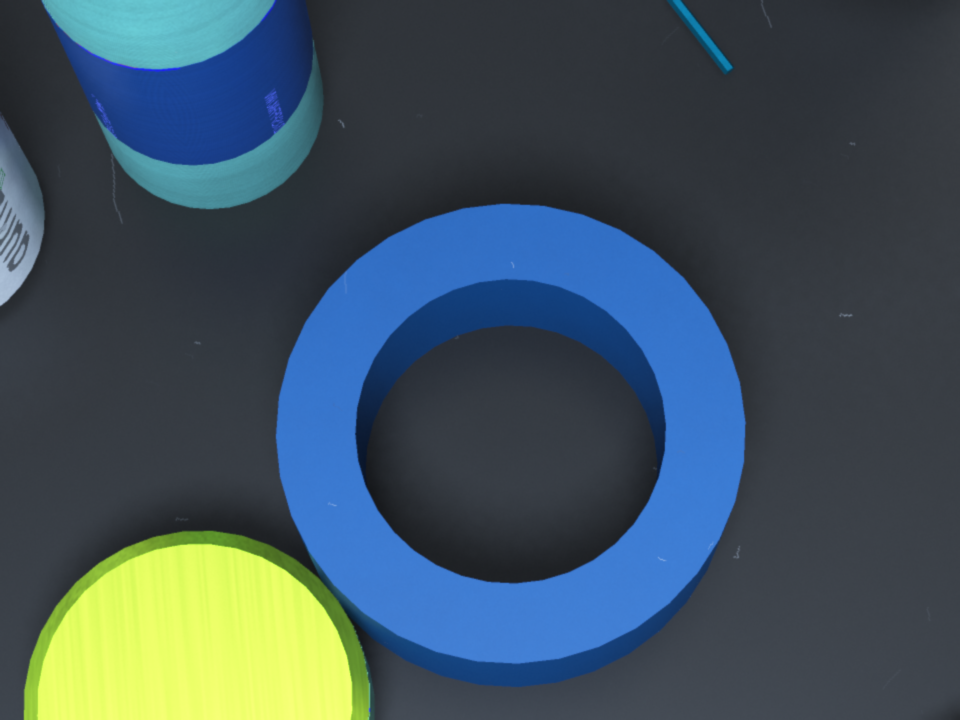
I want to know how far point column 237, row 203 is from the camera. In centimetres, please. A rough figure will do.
approx. 78 cm
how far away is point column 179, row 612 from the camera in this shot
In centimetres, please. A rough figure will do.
approx. 72 cm
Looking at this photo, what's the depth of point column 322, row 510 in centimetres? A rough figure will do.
approx. 71 cm
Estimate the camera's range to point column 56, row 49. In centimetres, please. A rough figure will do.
approx. 79 cm
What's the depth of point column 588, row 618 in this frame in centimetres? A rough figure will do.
approx. 70 cm
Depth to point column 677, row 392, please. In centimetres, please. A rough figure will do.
approx. 72 cm
